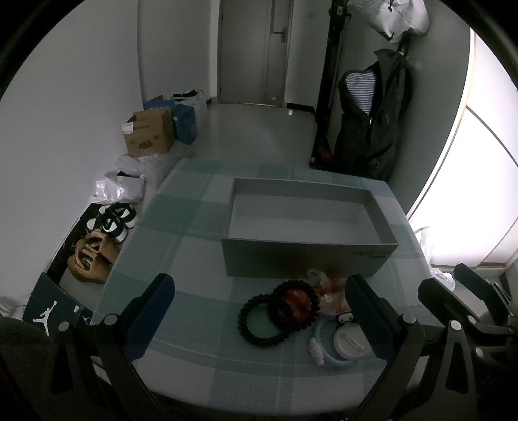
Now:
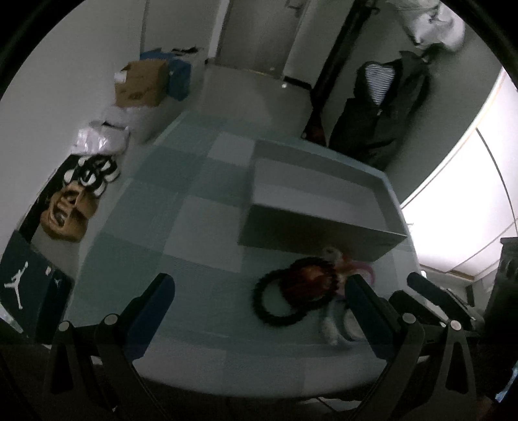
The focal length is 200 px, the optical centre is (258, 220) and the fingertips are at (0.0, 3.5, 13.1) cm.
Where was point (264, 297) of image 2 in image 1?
[249, 321]
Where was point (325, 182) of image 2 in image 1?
[311, 206]
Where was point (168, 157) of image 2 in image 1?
[168, 203]
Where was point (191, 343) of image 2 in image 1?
[183, 360]
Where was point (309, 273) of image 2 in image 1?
[292, 296]
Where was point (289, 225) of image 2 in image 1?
[264, 254]
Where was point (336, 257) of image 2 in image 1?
[321, 279]
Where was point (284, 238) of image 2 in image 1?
[267, 266]
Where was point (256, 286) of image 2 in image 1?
[241, 311]
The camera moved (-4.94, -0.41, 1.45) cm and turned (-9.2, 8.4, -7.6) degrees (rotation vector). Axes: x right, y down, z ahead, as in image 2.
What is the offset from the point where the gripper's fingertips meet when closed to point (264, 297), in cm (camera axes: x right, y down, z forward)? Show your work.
Match in image 1: (249, 321)
Lens distortion: small
With the camera's turn undone = (249, 321) rotated by (9.2, -8.4, 7.6) degrees = (210, 281)
Disparity in x = 210 - 264 = -54 px
Pixels from centre = 210 - 258 = -48 px
Depth = (focal length * move right - pixels from centre * move ahead) / disparity = (200 * (-4.94) - (-48) * 1.45) / (-54) = (-988 - (-69.6)) / (-54) = -918.4 / (-54) = 17.0 cm
Right of the camera ≈ 0.6 cm
Down from the camera ≈ 6.9 cm
From the fingertips = (right, down, depth) - fingertips = (0.6, 6.9, 17.0) - (0.0, 3.5, 13.1) = (0.6, 3.4, 3.9) cm
Between the fingers? no
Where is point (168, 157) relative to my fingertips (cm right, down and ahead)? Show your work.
Match in image 1: (168, 203)
Lens distortion: large, but it has little effect on this depth
With the camera's turn undone = (168, 203) rotated by (9.2, -8.4, 7.6) degrees = (132, 152)
Disparity in x = 132 - 168 = -36 px
Pixels from centre = 132 - 258 = -126 px
Depth = (focal length * move right - pixels from centre * move ahead) / disparity = (200 * (-4.94) - (-126) * 1.45) / (-36) = (-988 - (-182.7)) / (-36) = -805.3 / (-36) = 22.4 cm
Right of the camera ≈ -11.3 cm
Down from the camera ≈ -8.0 cm
From the fingertips = (right, down, depth) - fingertips = (-11.3, -8.0, 22.4) - (0.0, 3.5, 13.1) = (-11.3, -11.5, 9.3) cm
Between the fingers? no
